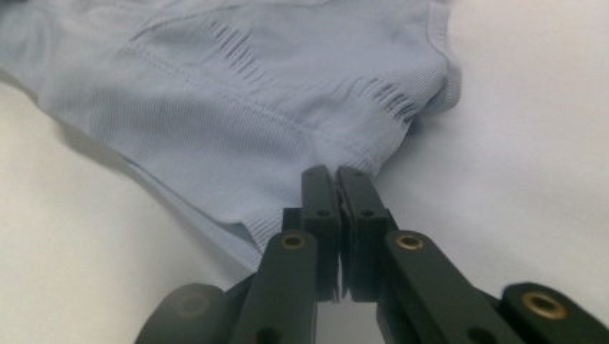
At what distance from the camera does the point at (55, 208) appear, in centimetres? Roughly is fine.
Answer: Approximately 17 cm.
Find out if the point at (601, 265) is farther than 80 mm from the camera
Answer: yes
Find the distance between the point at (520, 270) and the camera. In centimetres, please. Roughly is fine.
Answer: It's about 13 cm away.
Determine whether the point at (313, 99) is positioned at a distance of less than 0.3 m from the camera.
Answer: yes
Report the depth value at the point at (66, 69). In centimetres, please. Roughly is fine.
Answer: The camera is 17 cm from the point at (66, 69).
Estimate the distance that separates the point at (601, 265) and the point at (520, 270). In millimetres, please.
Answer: Roughly 32 mm in a straight line.
